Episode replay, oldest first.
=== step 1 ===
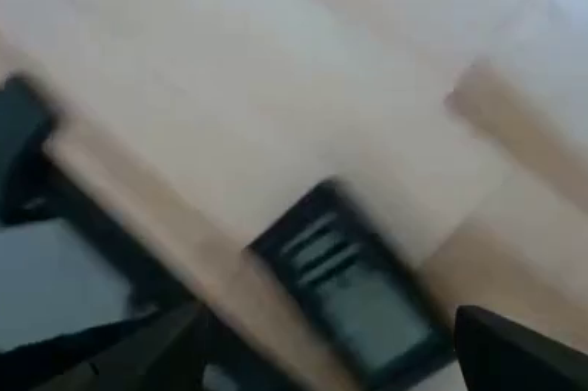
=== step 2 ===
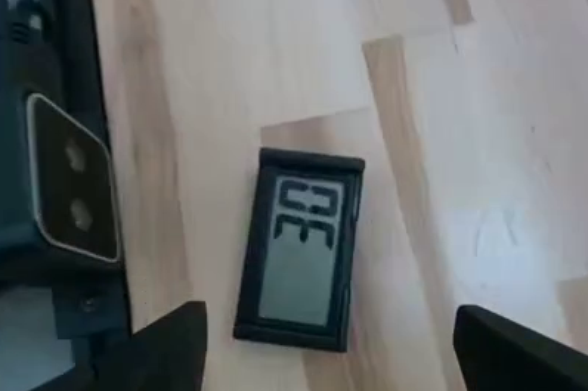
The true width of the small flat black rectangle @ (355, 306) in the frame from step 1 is 3 cm.
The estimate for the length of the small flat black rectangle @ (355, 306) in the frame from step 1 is 6 cm.
